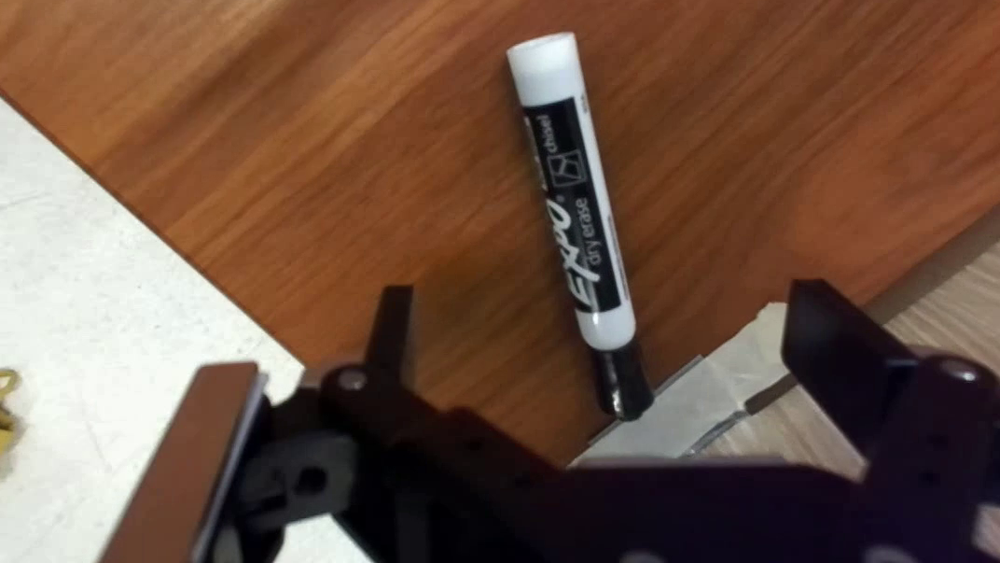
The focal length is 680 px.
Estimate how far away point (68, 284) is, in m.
0.948
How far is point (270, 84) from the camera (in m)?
0.191
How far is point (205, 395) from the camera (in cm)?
10.6
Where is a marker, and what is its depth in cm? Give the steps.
Position in the image: (574, 190)
Endpoints: (552, 236), (613, 222)
Size in the image = √((613 − 552)² + (236 − 222)²) = 63 px
Physical size ≈ 1.8 cm
Distance from the camera = focal length × physical size / size in the image = 680 × 1.8 / 63 = 19.4 cm
